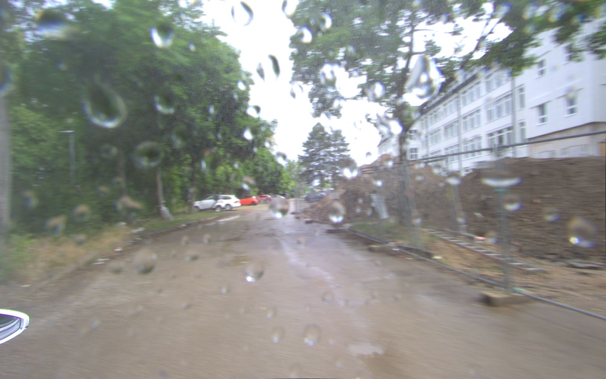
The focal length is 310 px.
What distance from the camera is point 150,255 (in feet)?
24.3

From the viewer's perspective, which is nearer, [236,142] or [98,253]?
[98,253]

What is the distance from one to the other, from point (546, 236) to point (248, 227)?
9.94 meters

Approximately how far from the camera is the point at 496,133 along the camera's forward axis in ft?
135

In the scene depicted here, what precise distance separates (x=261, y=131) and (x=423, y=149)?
5436cm

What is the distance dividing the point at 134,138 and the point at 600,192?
19.6m

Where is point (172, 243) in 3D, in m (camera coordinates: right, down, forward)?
(-3.88, 1.38, 9.18)

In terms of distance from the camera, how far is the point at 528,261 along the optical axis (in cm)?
619

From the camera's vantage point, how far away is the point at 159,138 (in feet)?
46.6

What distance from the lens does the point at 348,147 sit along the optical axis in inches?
2699

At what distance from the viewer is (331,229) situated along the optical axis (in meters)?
10.9

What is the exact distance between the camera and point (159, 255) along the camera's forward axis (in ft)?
24.6

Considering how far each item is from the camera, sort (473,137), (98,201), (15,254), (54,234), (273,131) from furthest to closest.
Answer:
(473,137), (273,131), (98,201), (54,234), (15,254)

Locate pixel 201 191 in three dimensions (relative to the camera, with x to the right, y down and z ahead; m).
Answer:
(-11.69, -0.41, 35.65)

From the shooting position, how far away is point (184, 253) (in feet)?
25.1

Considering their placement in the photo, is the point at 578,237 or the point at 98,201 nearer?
the point at 578,237

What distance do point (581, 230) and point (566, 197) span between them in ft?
4.34

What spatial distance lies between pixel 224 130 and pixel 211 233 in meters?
7.37

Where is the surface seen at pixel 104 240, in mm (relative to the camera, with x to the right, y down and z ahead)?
(-5269, 1162, 8227)

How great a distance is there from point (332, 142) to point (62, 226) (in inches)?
2548

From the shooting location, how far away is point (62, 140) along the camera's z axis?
17594 millimetres

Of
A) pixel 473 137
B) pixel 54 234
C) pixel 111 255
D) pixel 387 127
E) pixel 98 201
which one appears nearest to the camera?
pixel 54 234

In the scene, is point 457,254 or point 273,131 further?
point 273,131
